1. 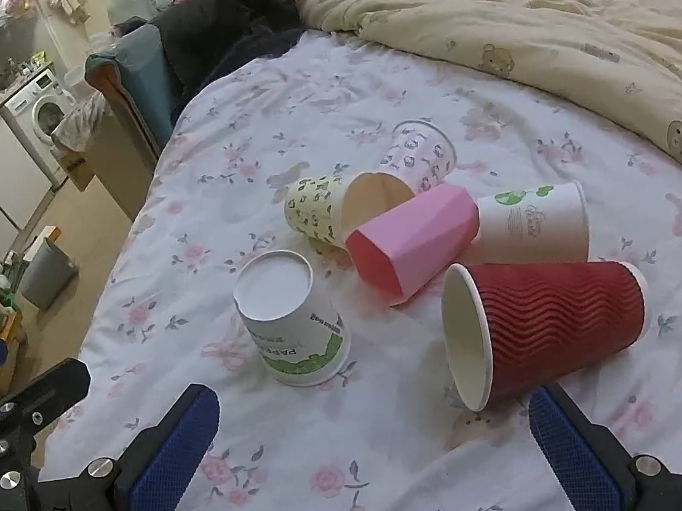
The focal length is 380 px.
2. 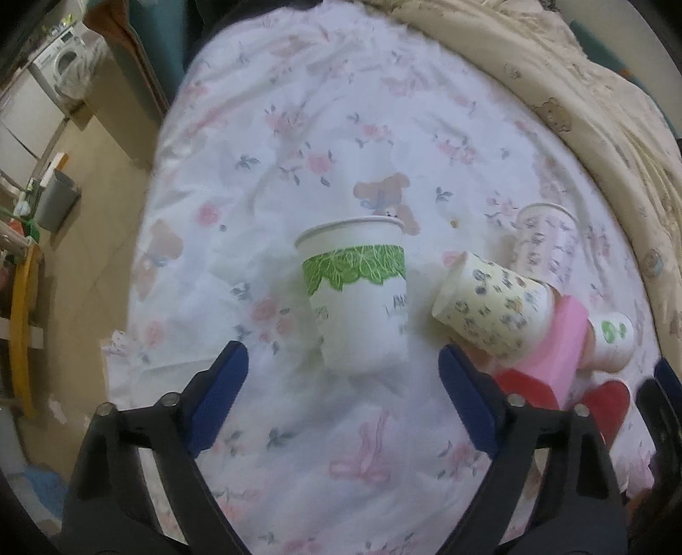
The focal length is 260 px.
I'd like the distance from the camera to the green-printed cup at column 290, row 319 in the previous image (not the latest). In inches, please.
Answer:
about 8.5 inches
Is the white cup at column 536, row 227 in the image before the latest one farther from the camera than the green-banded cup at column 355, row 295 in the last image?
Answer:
yes
